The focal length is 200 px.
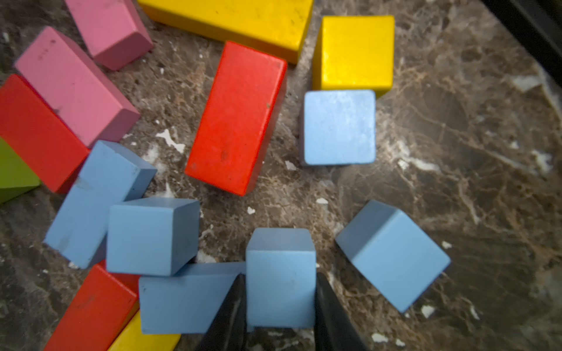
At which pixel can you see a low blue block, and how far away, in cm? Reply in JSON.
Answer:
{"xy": [188, 300], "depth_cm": 10.1}

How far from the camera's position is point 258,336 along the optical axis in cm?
11.5

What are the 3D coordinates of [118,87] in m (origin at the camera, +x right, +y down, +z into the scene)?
(-0.095, -0.047, 0.118)

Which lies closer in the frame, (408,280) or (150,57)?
(408,280)

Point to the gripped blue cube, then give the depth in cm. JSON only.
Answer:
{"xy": [280, 300], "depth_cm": 8.1}

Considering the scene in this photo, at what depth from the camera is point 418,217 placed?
111 mm

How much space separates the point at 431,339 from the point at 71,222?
0.678 ft

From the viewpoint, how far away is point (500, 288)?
0.11 metres

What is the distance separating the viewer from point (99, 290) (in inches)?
4.12

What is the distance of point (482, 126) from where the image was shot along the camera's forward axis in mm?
109

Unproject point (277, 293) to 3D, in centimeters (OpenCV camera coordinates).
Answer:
(0.0, 4.8, 8.1)

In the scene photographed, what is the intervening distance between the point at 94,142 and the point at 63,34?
6.1 centimetres

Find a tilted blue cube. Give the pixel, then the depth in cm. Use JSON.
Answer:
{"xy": [392, 255], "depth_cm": 8.3}

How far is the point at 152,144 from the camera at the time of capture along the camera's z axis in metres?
0.12

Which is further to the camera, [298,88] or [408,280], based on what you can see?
[298,88]

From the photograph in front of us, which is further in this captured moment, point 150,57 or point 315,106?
point 150,57

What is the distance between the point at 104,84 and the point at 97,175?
1.79 inches

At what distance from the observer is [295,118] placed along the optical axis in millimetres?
114

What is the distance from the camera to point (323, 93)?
83mm

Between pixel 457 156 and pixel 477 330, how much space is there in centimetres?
9.2
